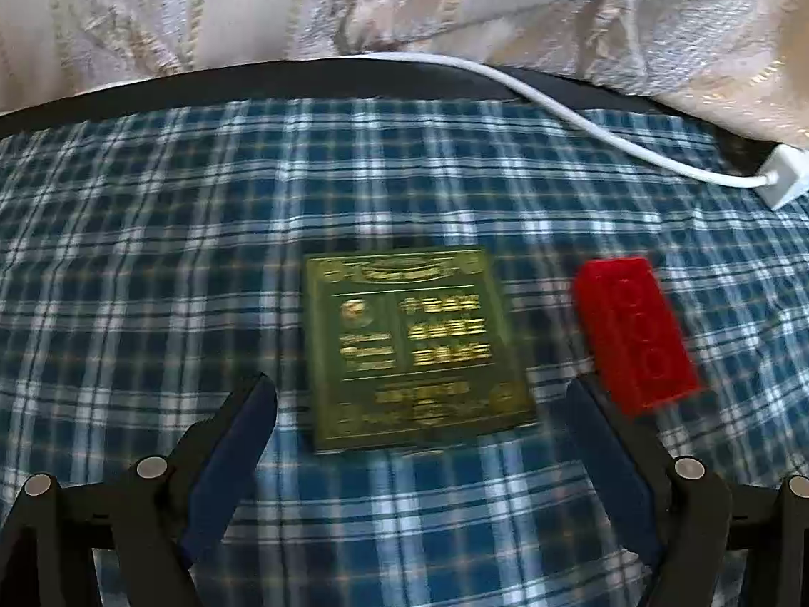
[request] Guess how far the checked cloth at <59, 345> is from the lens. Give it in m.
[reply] 0.136 m.
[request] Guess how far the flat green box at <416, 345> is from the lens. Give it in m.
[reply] 0.139 m.
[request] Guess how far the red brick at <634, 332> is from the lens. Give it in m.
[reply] 0.152 m.
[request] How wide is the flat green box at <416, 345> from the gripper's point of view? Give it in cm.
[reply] Just about 6.8 cm.
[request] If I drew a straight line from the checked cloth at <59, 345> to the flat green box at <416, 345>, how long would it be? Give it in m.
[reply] My estimate is 0.151 m.
